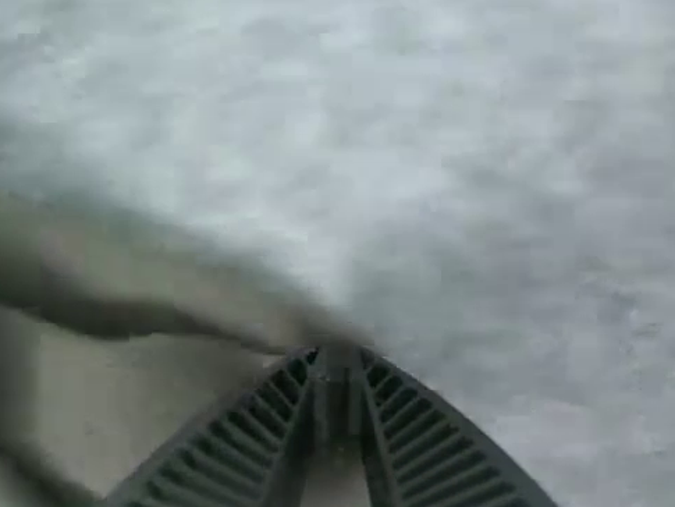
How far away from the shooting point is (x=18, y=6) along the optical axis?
0.394 feet

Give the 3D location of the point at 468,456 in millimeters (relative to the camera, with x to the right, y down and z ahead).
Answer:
(20, 31, 95)

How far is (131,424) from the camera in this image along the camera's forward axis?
5.17 inches

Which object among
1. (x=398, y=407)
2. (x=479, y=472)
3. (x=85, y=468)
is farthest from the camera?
(x=85, y=468)

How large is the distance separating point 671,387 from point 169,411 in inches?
4.20

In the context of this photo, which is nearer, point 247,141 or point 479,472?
point 479,472

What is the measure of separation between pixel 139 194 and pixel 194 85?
0.077ft

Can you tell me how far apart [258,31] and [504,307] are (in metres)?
0.07

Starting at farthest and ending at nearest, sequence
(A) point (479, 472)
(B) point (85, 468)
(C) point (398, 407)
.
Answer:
1. (B) point (85, 468)
2. (C) point (398, 407)
3. (A) point (479, 472)

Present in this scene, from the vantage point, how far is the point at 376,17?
0.389 feet

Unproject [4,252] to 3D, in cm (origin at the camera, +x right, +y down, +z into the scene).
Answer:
(-6.2, 0.0, 12.4)

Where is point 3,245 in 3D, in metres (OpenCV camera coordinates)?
(-0.062, -0.001, 0.124)

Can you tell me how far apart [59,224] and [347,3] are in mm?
68

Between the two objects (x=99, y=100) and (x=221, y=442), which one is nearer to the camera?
(x=221, y=442)

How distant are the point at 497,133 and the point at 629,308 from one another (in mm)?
47

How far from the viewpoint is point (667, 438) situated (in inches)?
5.27

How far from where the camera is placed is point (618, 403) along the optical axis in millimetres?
133

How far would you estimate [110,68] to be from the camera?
122mm

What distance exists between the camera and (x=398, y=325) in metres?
0.13

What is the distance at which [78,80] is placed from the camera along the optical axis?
12.2cm

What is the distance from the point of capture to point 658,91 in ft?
0.39

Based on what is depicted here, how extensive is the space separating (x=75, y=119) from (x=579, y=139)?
0.320ft

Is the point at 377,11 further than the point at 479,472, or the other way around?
the point at 377,11
